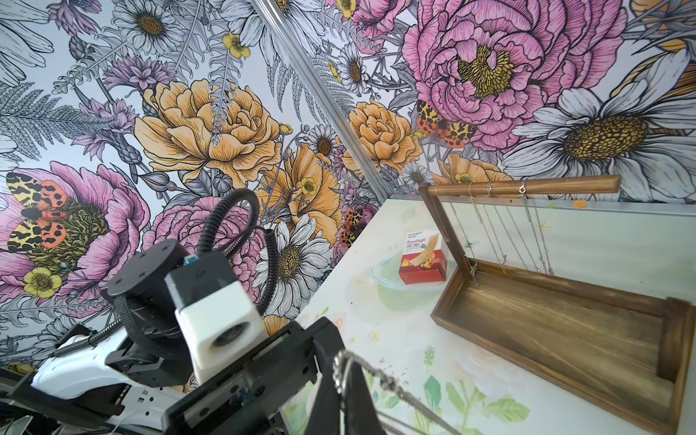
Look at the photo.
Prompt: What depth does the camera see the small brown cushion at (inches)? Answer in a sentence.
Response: This photo doesn't show any small brown cushion.

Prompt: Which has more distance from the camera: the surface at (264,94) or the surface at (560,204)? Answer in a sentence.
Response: Between the surface at (560,204) and the surface at (264,94), the greater distance from the camera belongs to the surface at (264,94).

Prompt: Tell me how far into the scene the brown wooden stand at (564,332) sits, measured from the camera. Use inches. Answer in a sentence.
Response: The camera sees the brown wooden stand at (564,332) at a depth of 15.1 in.

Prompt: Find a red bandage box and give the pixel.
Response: (424,259)

